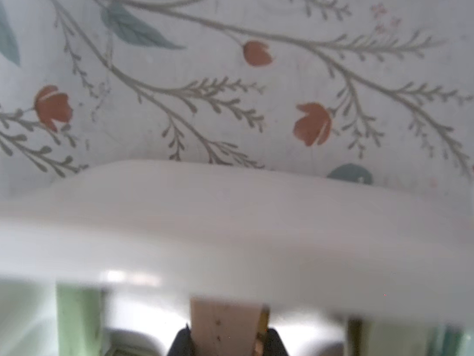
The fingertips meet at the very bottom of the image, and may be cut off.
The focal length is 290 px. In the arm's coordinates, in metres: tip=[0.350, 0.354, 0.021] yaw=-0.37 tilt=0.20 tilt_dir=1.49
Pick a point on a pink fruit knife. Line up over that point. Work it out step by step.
Pink fruit knife: at (222, 348)
Spot straight below the gripper: (233, 346)
Offset right in the image ≈ -0.003 m
Offset up in the image ≈ 0.007 m
Image right, in the arm's axes = (cos(yaw), sin(yaw)) = (cos(-0.37), sin(-0.37)) = (0.932, -0.362)
Image up, in the arm's axes = (-sin(yaw), cos(yaw)) = (0.362, 0.932)
Move = offset right × image right + offset up × image up = -0.003 × (0.932, -0.362) + 0.007 × (0.362, 0.932) = (0.000, 0.008) m
New position = tip + move = (0.350, 0.354) + (0.000, 0.008) = (0.350, 0.362) m
Distance to move = √(0.000² + 0.008²) = 0.008 m
Lined up before the move (within 0.02 m)? 0.008 < 0.02, so yes
